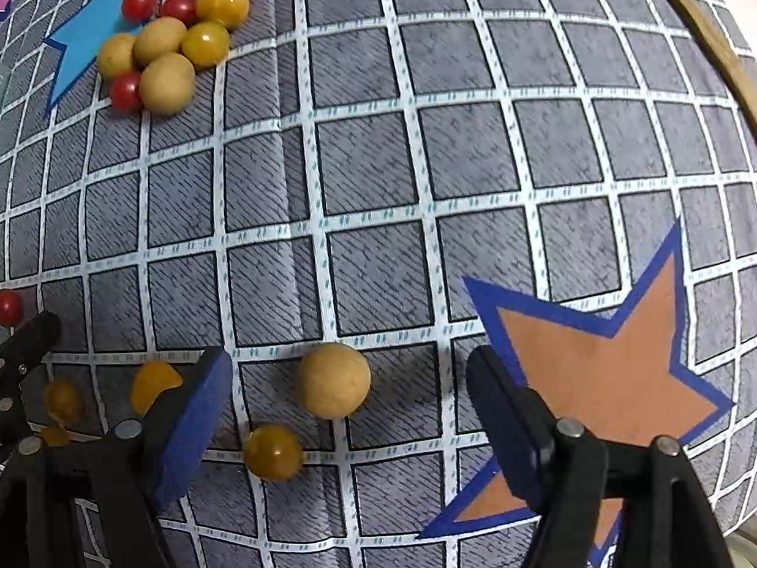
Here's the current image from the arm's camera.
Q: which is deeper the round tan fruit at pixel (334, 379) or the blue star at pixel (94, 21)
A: the blue star
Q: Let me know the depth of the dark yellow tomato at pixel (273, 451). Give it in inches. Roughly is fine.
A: 5 in
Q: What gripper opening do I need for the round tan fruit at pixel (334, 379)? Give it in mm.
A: 24 mm
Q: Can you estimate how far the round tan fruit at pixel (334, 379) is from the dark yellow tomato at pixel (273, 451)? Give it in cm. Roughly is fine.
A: 4 cm
